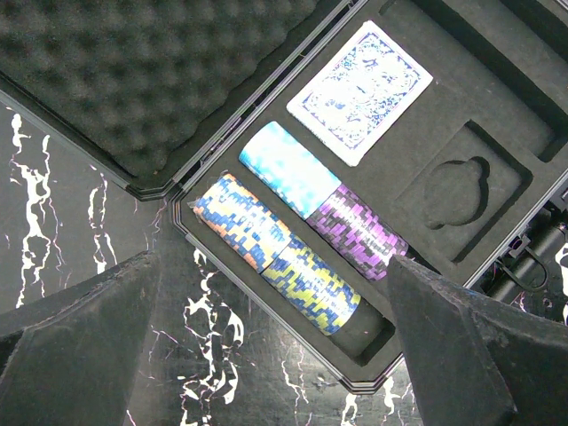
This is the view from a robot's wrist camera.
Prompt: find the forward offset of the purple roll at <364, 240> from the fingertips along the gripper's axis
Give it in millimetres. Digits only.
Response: 76

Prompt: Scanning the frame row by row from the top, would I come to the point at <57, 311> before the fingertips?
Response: no

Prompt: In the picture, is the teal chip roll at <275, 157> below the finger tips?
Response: no

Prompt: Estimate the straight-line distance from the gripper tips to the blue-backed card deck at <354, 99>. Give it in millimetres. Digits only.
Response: 176

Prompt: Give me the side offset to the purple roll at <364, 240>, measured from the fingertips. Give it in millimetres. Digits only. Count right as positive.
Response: 62

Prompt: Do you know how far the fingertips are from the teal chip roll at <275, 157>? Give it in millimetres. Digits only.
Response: 138

